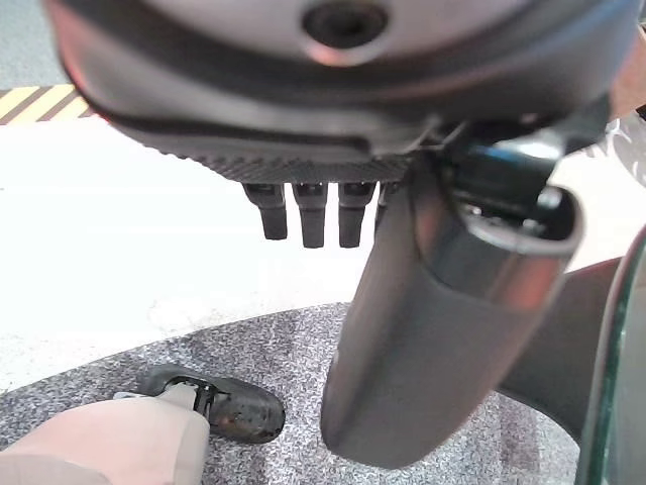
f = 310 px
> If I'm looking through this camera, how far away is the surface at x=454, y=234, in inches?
2.1 in or so.
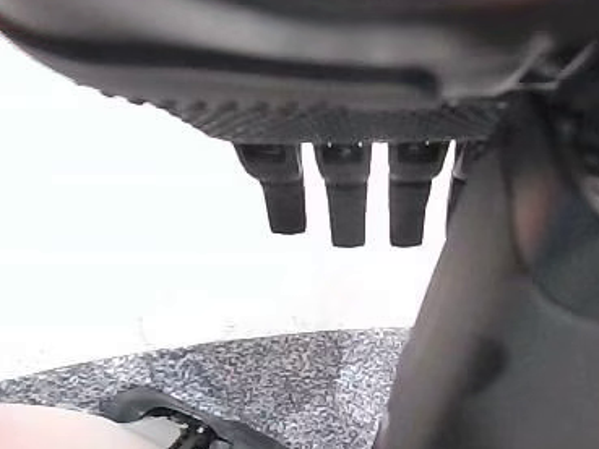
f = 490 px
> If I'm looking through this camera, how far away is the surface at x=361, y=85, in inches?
2.2 in or so.
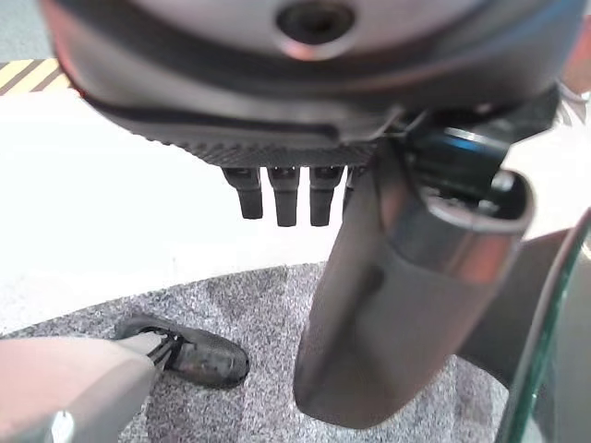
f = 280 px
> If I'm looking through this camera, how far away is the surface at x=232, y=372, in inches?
16.5 in or so.
